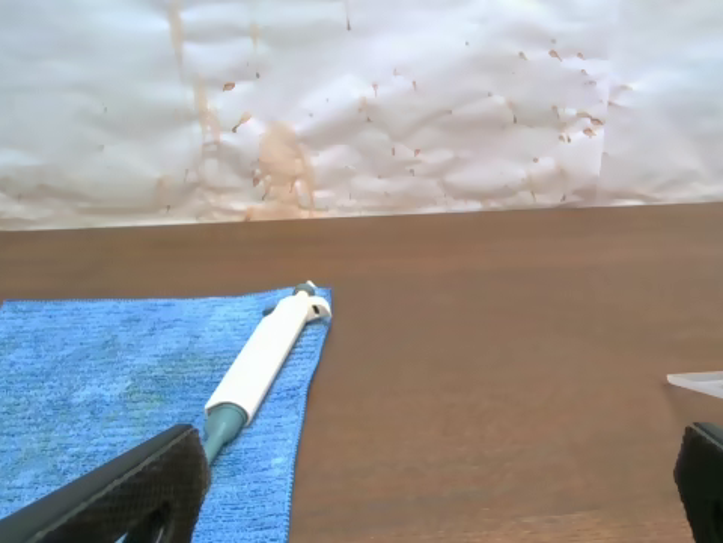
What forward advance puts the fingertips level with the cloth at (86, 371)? 204 millimeters
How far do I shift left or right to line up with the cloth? Left by 272 millimeters
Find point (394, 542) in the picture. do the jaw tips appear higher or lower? Higher
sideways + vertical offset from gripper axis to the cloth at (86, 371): Left by 272 millimeters, down by 154 millimeters
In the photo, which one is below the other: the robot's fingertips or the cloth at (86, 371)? The robot's fingertips
